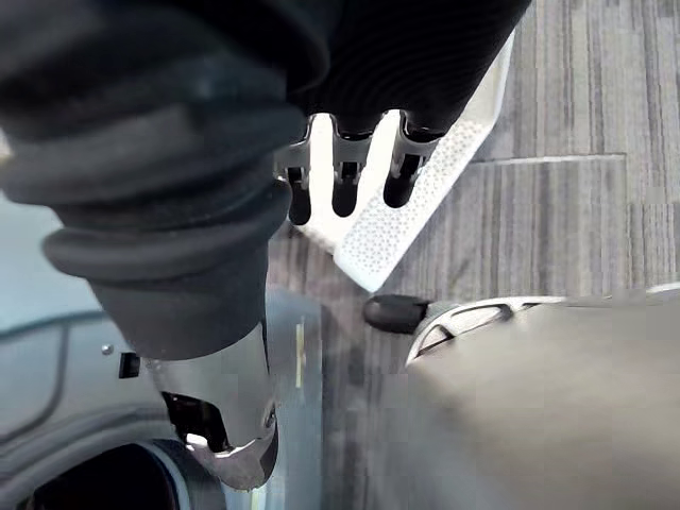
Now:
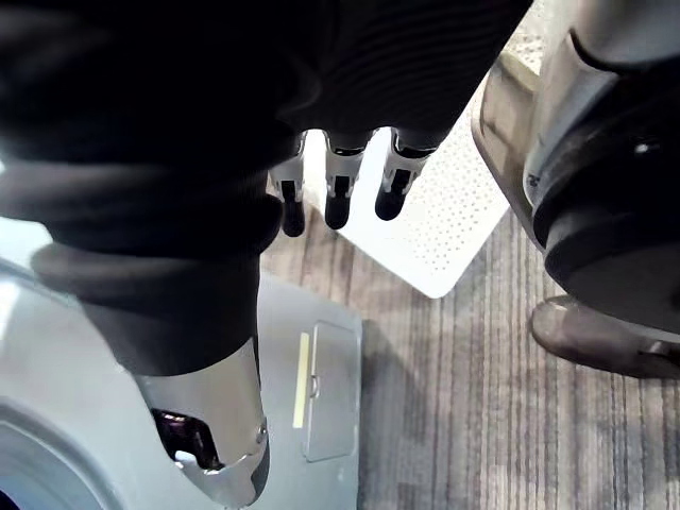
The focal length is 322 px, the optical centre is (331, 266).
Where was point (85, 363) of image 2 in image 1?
hidden
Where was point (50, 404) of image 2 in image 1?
hidden
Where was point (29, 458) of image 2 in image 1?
hidden
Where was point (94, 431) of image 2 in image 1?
hidden
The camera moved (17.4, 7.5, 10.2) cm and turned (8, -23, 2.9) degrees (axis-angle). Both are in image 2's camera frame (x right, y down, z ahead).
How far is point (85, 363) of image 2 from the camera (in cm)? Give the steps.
Same point in image 1: hidden, so can't triangulate
Depth by eye ≈ 21.3 cm
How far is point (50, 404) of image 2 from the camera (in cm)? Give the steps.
Same point in image 1: hidden, so can't triangulate
Depth by eye ≈ 19.7 cm
